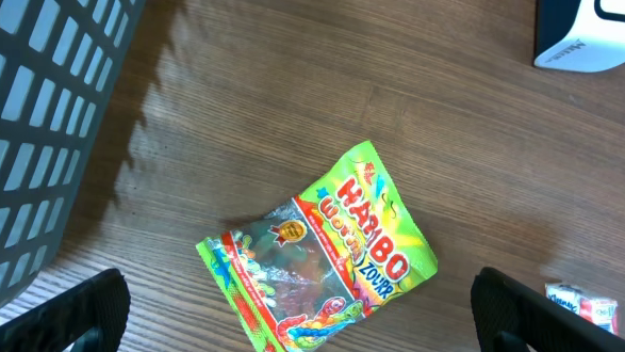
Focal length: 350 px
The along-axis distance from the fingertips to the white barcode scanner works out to 0.255 m.
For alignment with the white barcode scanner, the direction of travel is right.
